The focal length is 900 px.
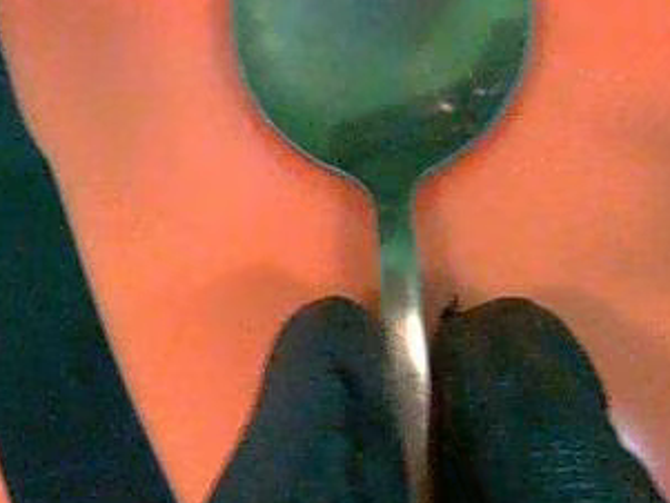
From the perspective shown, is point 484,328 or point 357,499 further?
point 484,328

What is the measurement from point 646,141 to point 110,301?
0.068 meters

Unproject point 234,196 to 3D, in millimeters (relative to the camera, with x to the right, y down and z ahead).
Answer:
(-13, -7, 115)

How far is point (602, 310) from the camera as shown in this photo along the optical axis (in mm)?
100

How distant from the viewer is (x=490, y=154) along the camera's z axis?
0.111 metres

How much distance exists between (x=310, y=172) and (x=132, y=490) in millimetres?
46

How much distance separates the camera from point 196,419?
4.25 inches

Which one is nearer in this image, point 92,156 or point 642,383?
point 642,383

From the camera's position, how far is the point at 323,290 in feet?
0.359

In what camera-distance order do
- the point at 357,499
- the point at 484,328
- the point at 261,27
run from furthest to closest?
the point at 261,27 → the point at 484,328 → the point at 357,499

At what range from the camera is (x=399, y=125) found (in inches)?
4.42

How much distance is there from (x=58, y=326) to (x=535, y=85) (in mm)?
67

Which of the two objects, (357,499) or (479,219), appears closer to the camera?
(357,499)

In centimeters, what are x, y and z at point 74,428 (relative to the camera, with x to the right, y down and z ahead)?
(-3.2, 2.2, 11.1)

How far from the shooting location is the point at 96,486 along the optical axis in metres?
0.108

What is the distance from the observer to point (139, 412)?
0.110m

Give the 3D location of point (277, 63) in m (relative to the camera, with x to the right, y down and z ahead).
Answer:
(-0.007, -0.024, 0.118)

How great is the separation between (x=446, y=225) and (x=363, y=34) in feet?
0.087

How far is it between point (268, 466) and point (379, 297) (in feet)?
0.145

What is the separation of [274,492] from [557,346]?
3.6cm

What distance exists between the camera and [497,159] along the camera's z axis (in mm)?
110

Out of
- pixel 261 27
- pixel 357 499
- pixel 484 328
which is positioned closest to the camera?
pixel 357 499

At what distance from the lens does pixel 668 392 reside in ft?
0.315
